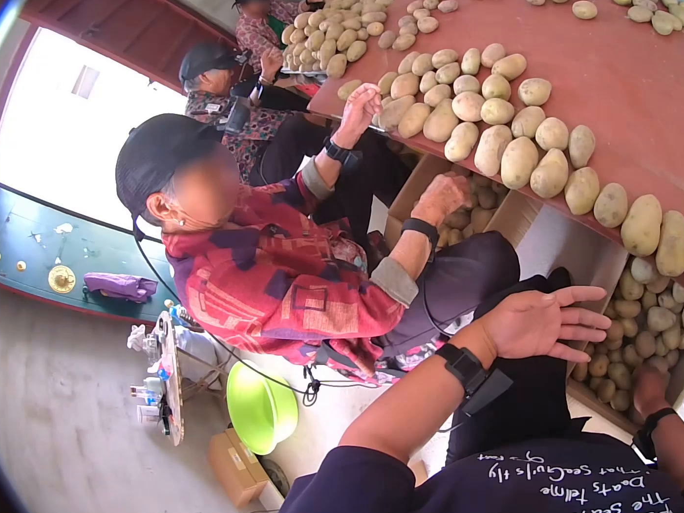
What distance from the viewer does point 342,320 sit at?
455 millimetres

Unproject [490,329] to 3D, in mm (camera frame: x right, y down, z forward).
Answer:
(177, 91, 327)

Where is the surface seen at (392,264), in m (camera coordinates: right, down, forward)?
(0.080, 0.013, 0.478)

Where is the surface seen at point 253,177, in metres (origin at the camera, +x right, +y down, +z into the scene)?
(-0.334, -0.284, 1.049)

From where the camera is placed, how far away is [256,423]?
1.276m

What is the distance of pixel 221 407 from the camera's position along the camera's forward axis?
160.1cm

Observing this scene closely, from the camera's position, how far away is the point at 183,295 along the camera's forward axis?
0.470 meters

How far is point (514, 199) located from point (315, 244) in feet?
1.486

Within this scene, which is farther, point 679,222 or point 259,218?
point 259,218

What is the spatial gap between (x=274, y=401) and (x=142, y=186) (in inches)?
39.37

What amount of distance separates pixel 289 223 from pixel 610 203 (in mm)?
594

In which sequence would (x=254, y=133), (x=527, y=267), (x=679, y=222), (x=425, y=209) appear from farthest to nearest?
(x=254, y=133)
(x=527, y=267)
(x=425, y=209)
(x=679, y=222)

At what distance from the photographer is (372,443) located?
0.985ft

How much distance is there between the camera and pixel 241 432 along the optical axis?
1.227 meters

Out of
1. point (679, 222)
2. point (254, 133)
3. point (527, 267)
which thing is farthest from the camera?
point (254, 133)

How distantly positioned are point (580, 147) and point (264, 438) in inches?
61.77

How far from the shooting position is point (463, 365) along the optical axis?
320 mm

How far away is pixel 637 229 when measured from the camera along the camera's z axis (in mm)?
259

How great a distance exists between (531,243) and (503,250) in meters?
0.394

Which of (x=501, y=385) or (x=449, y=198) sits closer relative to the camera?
(x=501, y=385)

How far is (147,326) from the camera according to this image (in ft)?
5.326

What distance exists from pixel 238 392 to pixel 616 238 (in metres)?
1.598

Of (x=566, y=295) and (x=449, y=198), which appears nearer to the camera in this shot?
(x=566, y=295)
